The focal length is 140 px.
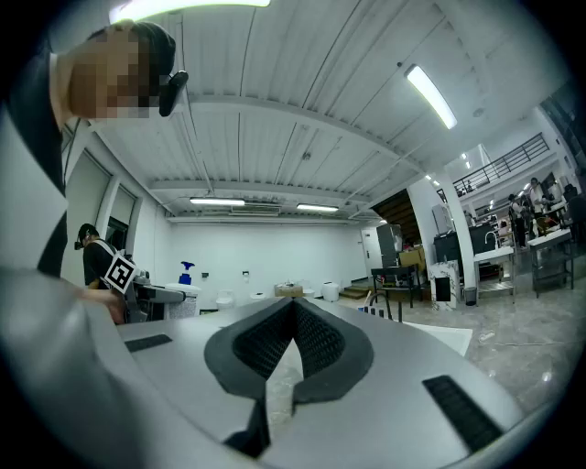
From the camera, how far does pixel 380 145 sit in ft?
5.601

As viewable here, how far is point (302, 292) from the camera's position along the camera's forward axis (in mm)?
3270

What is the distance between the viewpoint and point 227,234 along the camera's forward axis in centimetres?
393.0

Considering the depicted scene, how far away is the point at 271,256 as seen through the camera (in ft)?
13.525

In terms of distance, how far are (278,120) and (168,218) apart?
377.6 centimetres

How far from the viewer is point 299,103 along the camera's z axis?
129.4 cm

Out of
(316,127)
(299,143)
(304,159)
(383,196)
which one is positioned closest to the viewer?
(316,127)

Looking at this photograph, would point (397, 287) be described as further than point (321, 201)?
No

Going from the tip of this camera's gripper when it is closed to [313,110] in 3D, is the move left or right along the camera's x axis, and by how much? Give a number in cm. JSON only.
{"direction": "right", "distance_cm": 26.3}

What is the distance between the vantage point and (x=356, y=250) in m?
5.110

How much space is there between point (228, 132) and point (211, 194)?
1823 millimetres

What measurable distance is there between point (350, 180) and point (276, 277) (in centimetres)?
330.8

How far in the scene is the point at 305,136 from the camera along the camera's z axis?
180.6 centimetres

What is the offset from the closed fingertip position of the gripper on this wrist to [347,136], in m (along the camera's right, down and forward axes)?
(0.736, -1.301, 1.462)

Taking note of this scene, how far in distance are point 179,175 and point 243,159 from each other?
141.8 centimetres

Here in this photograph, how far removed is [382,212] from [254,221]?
4096 millimetres

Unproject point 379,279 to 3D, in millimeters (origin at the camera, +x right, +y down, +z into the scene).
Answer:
(2658, 1556, 3687)

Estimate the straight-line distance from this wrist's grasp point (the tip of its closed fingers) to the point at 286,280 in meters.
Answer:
4.206

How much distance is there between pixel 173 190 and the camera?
2273 mm

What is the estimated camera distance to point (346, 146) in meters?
1.988

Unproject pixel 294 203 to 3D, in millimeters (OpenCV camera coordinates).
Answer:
(40, -731, 3903)

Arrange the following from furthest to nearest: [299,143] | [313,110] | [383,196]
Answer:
[383,196] > [299,143] > [313,110]

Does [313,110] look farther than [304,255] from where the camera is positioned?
No

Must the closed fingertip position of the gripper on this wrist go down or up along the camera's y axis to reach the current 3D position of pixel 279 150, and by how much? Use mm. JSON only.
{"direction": "up", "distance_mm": 1330}

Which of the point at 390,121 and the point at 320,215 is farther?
the point at 320,215

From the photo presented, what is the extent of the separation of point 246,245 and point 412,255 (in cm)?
436.3

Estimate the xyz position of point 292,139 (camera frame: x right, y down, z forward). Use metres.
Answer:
(-0.006, -1.336, 1.844)
